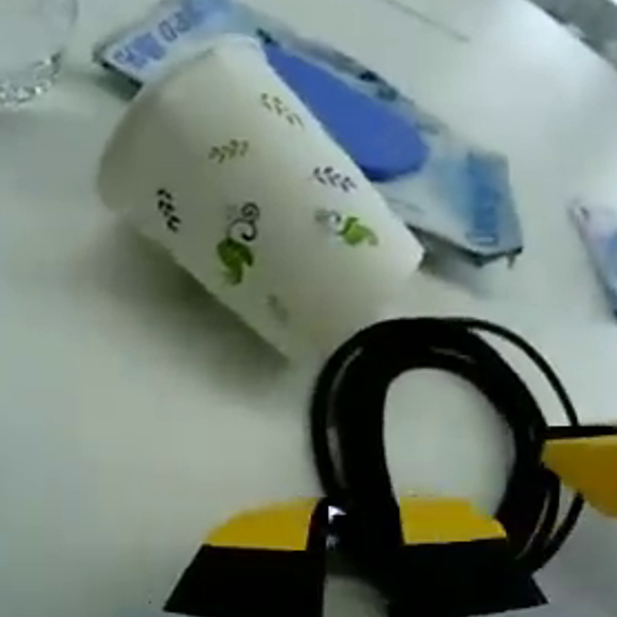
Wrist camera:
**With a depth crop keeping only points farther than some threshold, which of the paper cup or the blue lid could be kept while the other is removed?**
the blue lid

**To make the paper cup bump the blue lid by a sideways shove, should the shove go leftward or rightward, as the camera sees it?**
rightward

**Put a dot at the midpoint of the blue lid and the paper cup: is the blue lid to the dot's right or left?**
right

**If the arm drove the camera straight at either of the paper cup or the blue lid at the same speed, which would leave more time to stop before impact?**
the blue lid

